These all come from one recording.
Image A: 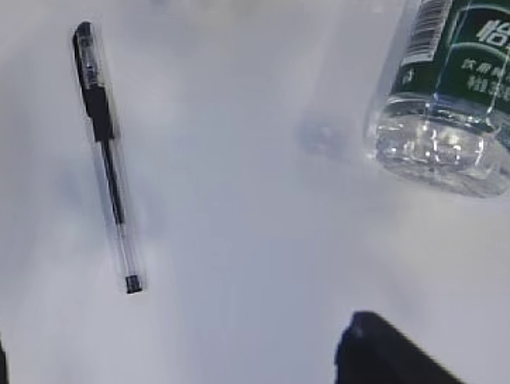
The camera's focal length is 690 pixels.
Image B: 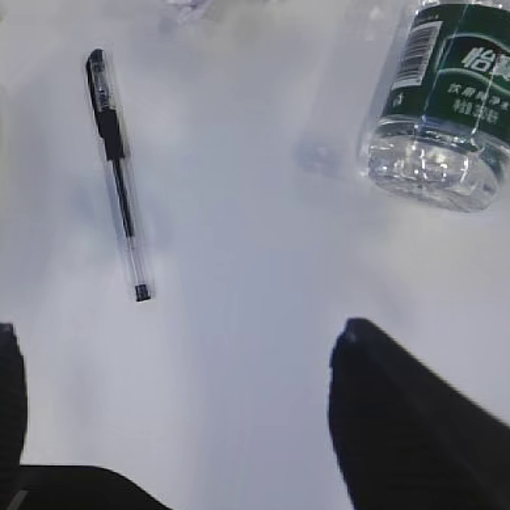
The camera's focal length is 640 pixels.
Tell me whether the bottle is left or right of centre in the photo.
right
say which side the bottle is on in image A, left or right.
right
